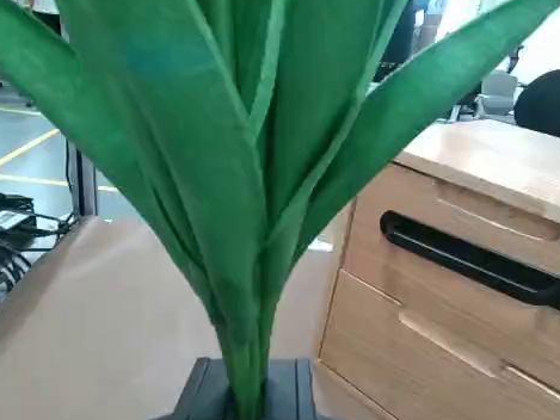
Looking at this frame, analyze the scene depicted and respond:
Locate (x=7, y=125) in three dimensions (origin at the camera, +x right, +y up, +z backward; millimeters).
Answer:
(-2272, 699, -3890)

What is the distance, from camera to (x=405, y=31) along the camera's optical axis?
7.281 ft

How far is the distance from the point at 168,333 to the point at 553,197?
511 mm

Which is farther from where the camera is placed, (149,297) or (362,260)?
(149,297)

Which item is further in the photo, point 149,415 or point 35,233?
point 35,233

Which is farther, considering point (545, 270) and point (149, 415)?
point (149, 415)

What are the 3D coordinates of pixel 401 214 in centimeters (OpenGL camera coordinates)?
(13.0, -0.5, -49.4)

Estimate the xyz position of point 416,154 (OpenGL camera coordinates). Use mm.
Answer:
(137, 55, -468)

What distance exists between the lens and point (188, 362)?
1.996ft

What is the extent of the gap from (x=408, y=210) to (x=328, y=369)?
263mm

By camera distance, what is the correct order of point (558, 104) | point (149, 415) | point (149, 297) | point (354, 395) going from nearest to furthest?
point (149, 415), point (354, 395), point (149, 297), point (558, 104)

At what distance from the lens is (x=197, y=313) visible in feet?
2.331

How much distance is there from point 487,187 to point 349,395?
13.01 inches

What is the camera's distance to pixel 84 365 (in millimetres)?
578

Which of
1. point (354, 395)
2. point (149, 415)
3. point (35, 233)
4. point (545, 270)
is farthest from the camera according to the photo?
point (35, 233)

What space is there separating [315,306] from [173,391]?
0.292 metres

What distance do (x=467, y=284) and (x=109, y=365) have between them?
1.468 ft

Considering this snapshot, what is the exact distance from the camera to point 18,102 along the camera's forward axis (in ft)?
15.138

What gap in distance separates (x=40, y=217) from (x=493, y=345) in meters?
0.848

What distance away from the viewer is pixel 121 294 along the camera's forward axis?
0.729 metres

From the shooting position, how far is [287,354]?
651 mm

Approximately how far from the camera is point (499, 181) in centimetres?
42.1

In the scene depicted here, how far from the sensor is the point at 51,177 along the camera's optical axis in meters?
3.015
